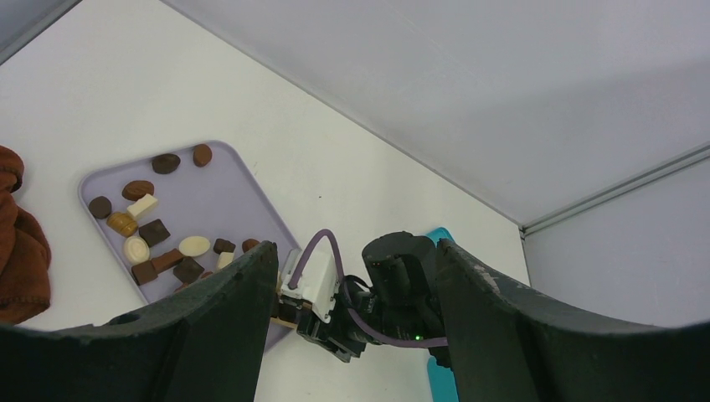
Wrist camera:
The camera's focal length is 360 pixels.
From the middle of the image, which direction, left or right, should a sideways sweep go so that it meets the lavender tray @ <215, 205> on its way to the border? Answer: left
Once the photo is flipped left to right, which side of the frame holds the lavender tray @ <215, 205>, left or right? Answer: right
